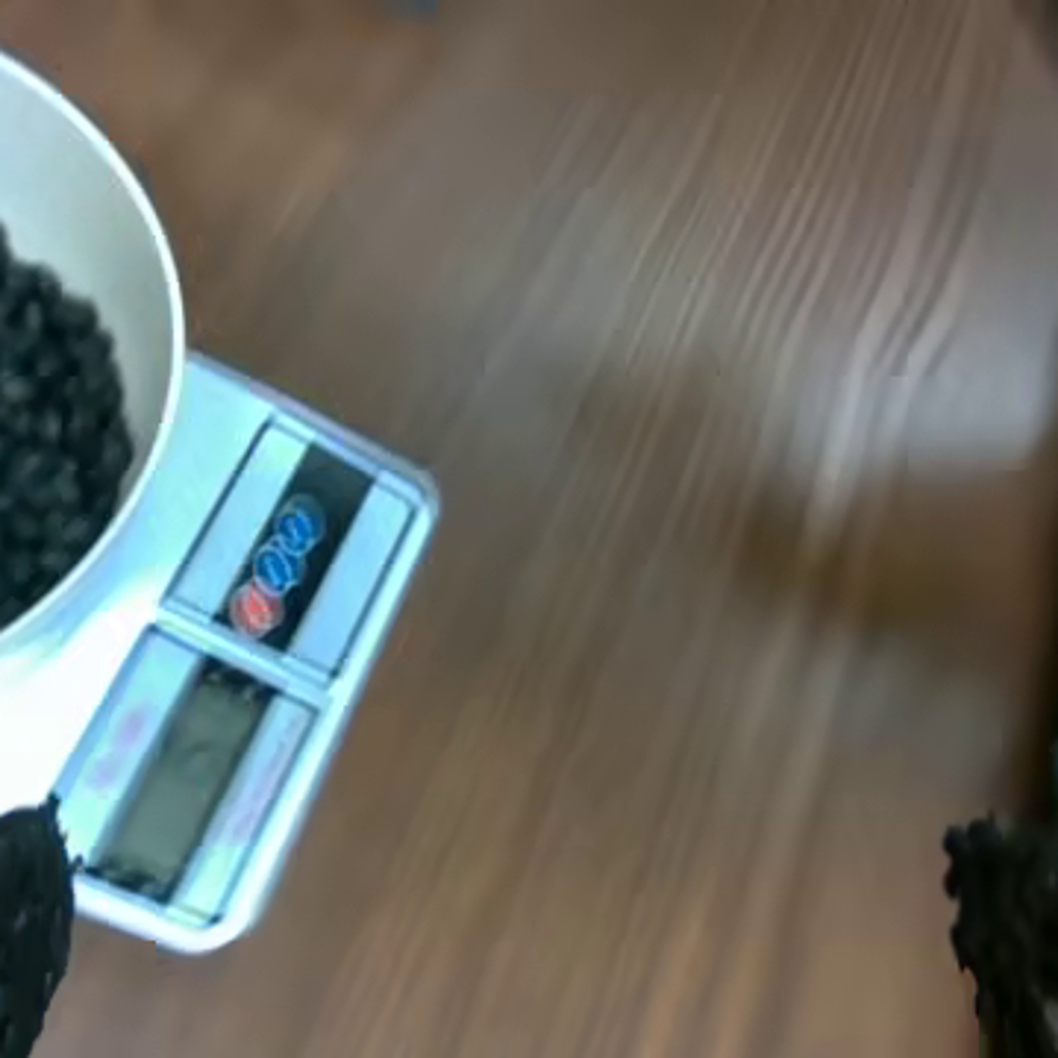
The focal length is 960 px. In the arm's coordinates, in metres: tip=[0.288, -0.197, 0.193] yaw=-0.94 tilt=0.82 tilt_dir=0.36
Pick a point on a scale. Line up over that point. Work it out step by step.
Scale: at (283, 630)
Going straight down, the gripper lands at: (332, 857)
Error right in the picture ≈ -0.021 m
Error up in the picture ≈ 0.064 m
Picture right, in the arm's axes = (cos(yaw), sin(yaw)) = (cos(-0.94), sin(-0.94)) = (0.590, -0.808)
Picture up, in the arm's axes = (-sin(yaw), cos(yaw)) = (0.808, 0.590)
Move = error right · picture right + error up · picture up = -0.021 · (0.590, -0.808) + 0.064 · (0.808, 0.590) = (0.039, 0.055) m
New position = tip + move = (0.288, -0.197) + (0.039, 0.055) = (0.327, -0.142) m
Distance to move = √(0.039² + 0.055²) = 0.067 m
Lined up before moving (within 0.02 m)? 0.067 ≥ 0.02, so no
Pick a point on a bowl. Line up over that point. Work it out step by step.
Bowl: at (107, 221)
Going straight down, the gripper lands at: (332, 857)
Error right in the picture ≈ -0.074 m
Error up in the picture ≈ 0.144 m
Picture right, in the arm's axes = (cos(yaw), sin(yaw)) = (cos(-0.94), sin(-0.94)) = (0.590, -0.808)
Picture up, in the arm's axes = (-sin(yaw), cos(yaw)) = (0.808, 0.590)
Move = error right · picture right + error up · picture up = -0.074 · (0.590, -0.808) + 0.144 · (0.808, 0.590) = (0.073, 0.145) m
New position = tip + move = (0.288, -0.197) + (0.073, 0.145) = (0.361, -0.052) m
Distance to move = √(0.073² + 0.145²) = 0.162 m
Lined up before moving (within 0.02 m)? 0.162 ≥ 0.02, so no
